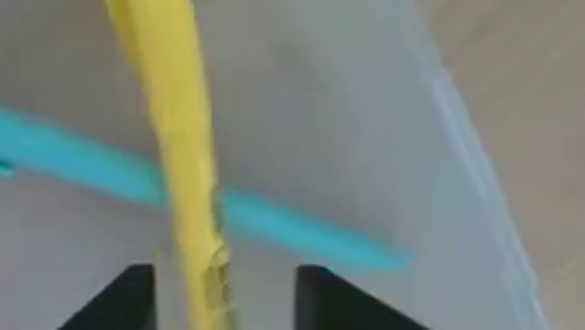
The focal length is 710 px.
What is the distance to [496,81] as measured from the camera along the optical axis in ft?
0.585

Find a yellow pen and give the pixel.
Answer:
[171,125]

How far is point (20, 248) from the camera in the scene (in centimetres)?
14.3

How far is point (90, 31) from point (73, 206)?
3.7 centimetres

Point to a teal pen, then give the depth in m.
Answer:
(51,160), 0.135 m

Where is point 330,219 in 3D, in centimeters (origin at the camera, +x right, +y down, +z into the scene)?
(0.8, 1.3, 17.1)

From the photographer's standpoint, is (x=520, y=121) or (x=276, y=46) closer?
(x=276, y=46)

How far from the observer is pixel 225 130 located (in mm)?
155

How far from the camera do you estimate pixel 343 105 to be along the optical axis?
0.540ft

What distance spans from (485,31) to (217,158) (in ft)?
0.228

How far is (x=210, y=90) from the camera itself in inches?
5.96

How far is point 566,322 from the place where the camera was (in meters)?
0.206

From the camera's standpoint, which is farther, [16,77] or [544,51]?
[544,51]

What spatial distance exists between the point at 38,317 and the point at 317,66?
0.083 meters

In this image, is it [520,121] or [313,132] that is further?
[520,121]

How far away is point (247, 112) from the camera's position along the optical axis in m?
0.156

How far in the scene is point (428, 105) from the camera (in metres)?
0.173

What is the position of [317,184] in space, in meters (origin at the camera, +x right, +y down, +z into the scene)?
(0.005, 0.005, 0.167)
